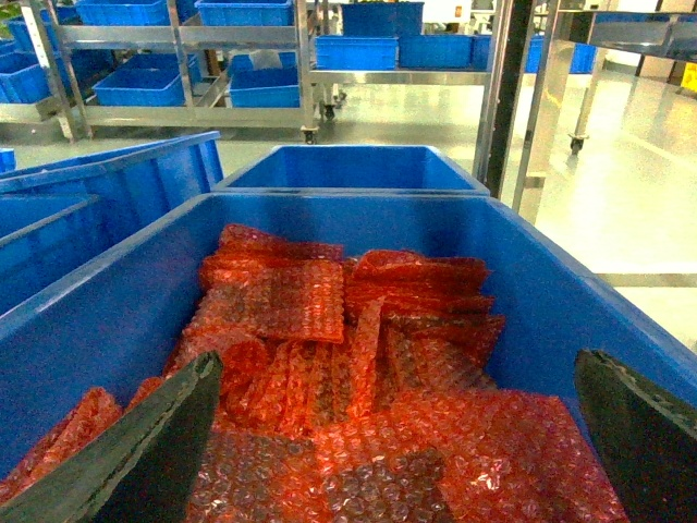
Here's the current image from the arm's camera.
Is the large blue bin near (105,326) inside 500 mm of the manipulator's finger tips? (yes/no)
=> yes
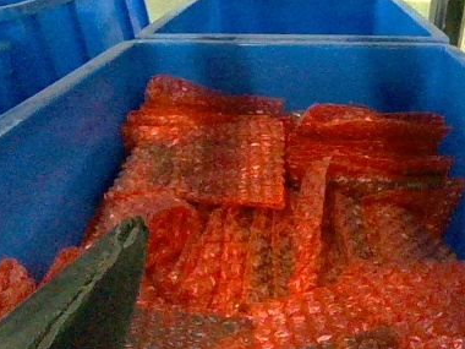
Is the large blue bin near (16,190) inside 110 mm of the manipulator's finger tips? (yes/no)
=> no
